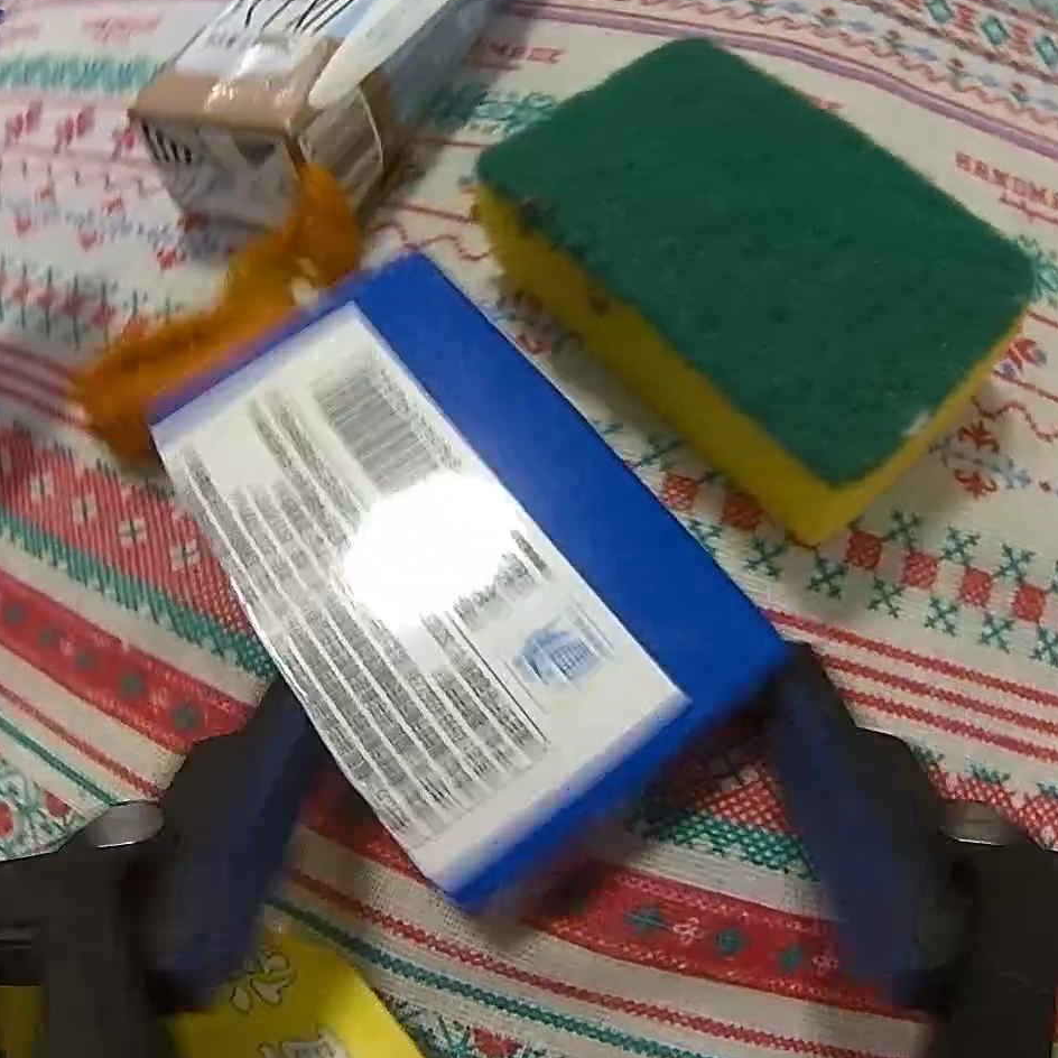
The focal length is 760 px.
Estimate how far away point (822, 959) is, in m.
0.092
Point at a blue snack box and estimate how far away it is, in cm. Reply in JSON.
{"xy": [498, 631], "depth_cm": 9.3}
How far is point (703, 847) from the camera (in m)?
0.103
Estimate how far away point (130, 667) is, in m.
0.121
